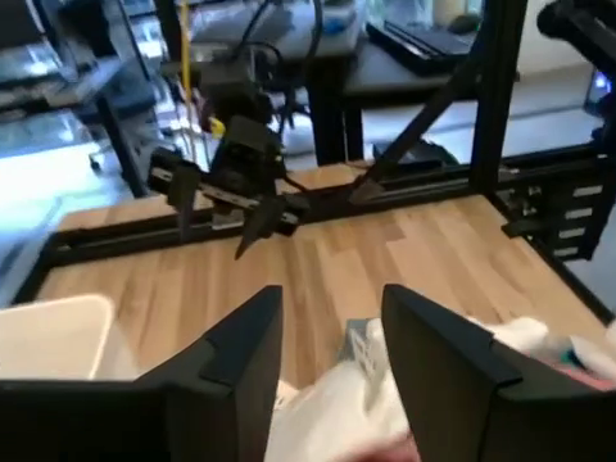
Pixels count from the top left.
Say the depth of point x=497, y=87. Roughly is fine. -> about 591 mm
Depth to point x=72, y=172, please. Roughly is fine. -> about 2722 mm
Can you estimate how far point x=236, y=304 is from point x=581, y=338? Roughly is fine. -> about 406 mm
